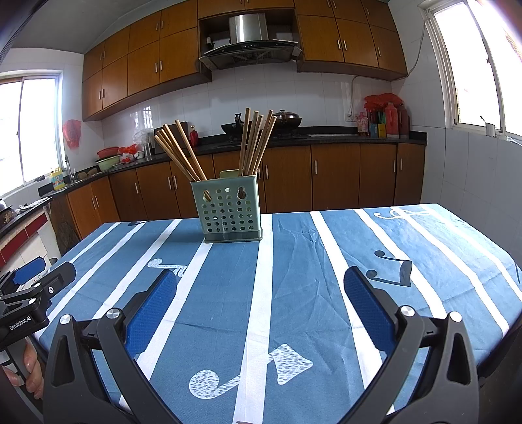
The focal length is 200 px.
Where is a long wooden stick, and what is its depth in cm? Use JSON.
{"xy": [272, 121], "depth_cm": 31.3}
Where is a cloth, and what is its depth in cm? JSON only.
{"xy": [260, 337], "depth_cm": 21.3}
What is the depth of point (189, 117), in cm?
191.8
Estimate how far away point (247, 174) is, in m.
0.38
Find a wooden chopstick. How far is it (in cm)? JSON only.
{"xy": [202, 175], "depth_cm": 37.6}
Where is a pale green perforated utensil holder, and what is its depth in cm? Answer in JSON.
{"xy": [231, 217], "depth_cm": 41.6}
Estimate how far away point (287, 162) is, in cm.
151.0
